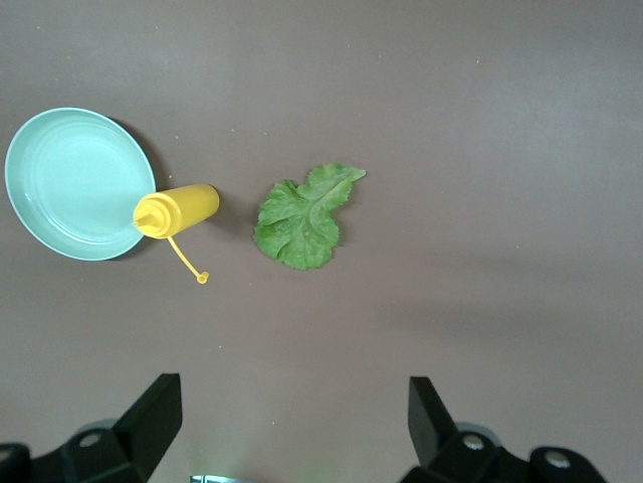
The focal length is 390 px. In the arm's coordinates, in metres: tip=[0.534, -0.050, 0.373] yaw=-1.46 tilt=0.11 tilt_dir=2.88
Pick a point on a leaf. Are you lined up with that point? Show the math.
Leaf: pixel (295, 230)
Where the gripper would land: (324, 228)
Error right in the image ≈ -0.038 m
Error up in the image ≈ -0.004 m
Image right, in the arm's axes = (cos(yaw), sin(yaw)) = (cos(-1.46), sin(-1.46)) = (0.111, -0.994)
Image up, in the arm's axes = (-sin(yaw), cos(yaw)) = (0.994, 0.111)
Move = error right * image right + error up * image up = -0.038 * (0.111, -0.994) + (-0.004) * (0.994, 0.111) = (-0.008, 0.037) m
New position = tip + move = (0.534, -0.050) + (-0.008, 0.037) = (0.526, -0.013) m
Length of the move = sqrt((-0.008)^2 + 0.037^2) = 0.038 m
Lined up (within 0.02 m)? 0.038 >= 0.02, so no
